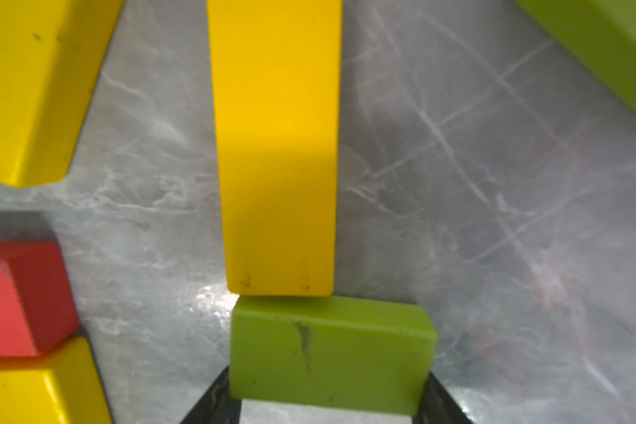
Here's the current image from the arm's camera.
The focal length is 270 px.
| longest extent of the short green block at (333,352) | 57 millimeters |
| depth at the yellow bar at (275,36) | 59 millimeters |
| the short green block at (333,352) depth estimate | 75 millimeters |
